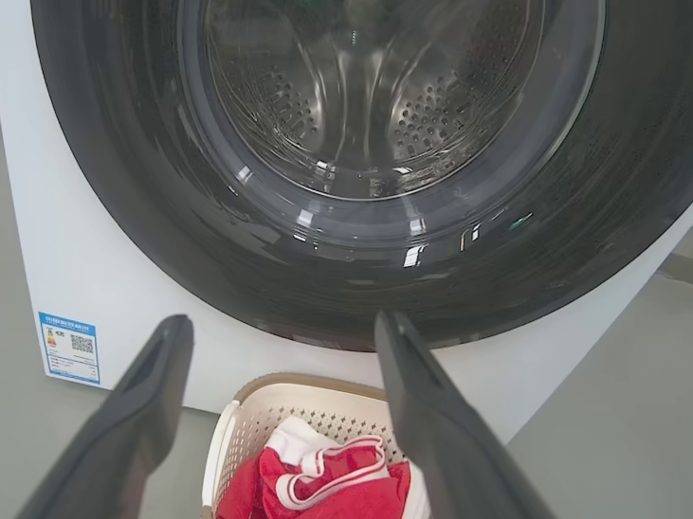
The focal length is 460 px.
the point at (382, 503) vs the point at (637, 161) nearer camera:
The point at (637, 161).
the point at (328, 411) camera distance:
21.3 inches.
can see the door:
Yes.
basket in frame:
Yes.
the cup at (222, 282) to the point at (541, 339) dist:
Not in frame.
